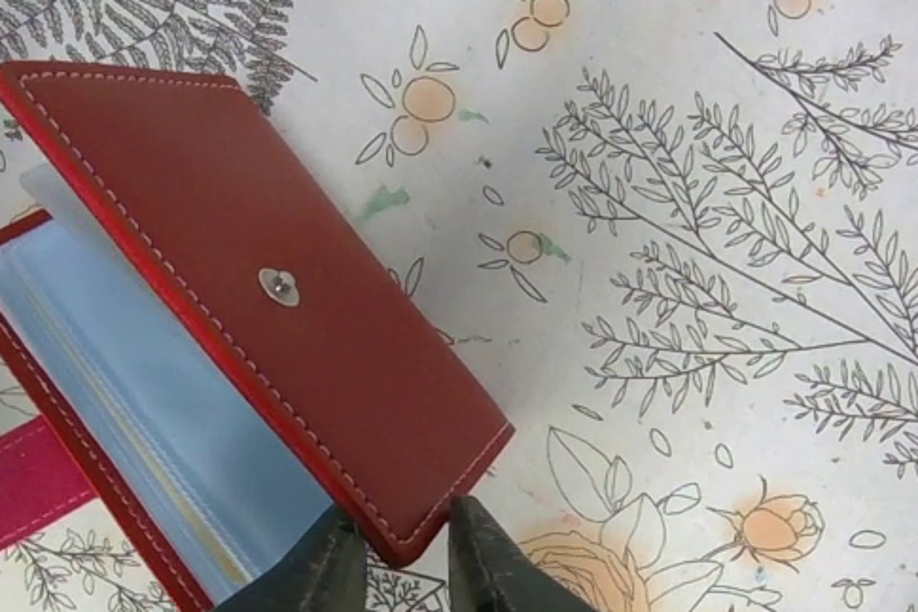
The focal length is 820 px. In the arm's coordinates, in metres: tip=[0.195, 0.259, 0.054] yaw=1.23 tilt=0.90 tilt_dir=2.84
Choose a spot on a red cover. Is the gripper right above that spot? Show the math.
Red cover: at (176, 163)
Spot straight below the gripper: (406, 515)
Gap right in the image: about -0.041 m
Gap up in the image: about 0.064 m
Image right, in the arm's axes = (cos(yaw), sin(yaw)) = (cos(1.23), sin(1.23)) = (0.334, 0.942)
Image up, in the arm's axes = (-sin(yaw), cos(yaw)) = (-0.942, 0.334)
Move = gap right * image right + gap up * image up = -0.041 * (0.334, 0.942) + 0.064 * (-0.942, 0.334) = (-0.074, -0.017) m
Goal = tip + move = (0.195, 0.259) + (-0.074, -0.017) = (0.121, 0.242) m
Length of the move = sqrt((-0.074)^2 + (-0.017)^2) = 0.076 m
Lined up (within 0.02 m)? 0.076 >= 0.02, so no
